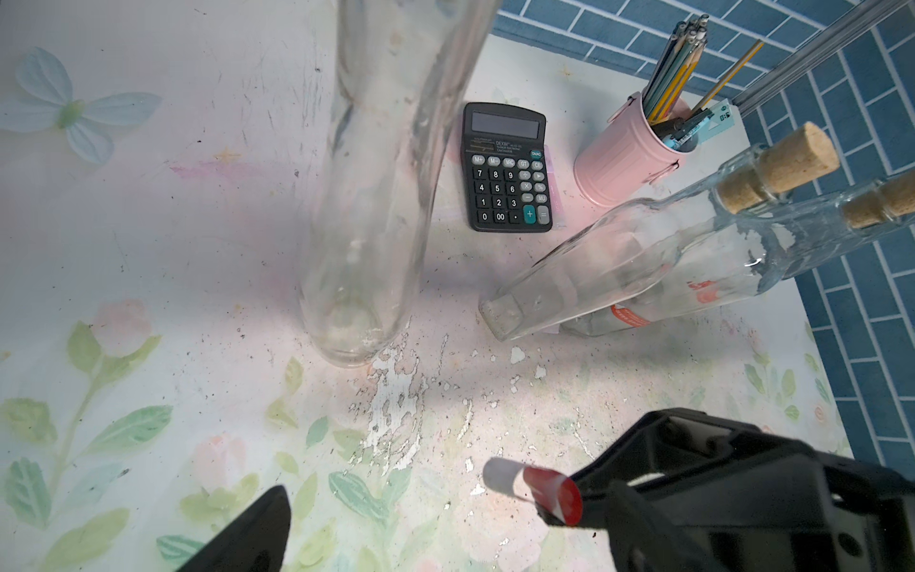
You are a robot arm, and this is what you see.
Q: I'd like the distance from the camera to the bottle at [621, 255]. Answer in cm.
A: about 19.9cm
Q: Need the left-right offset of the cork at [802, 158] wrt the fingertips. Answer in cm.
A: 14.6cm right
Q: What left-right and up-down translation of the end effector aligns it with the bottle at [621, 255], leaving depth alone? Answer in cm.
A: 10.9cm right, then 2.4cm up
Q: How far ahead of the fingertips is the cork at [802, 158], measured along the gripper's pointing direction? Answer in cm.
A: about 8.1cm
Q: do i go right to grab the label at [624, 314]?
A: yes
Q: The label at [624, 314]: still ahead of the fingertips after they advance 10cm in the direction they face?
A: yes
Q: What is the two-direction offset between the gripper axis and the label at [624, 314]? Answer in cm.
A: 18.0cm right, then 6.6cm down
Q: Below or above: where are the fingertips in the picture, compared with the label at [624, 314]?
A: below
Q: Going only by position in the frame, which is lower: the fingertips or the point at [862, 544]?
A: the point at [862, 544]
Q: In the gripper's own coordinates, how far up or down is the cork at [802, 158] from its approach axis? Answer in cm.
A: 8.0cm up
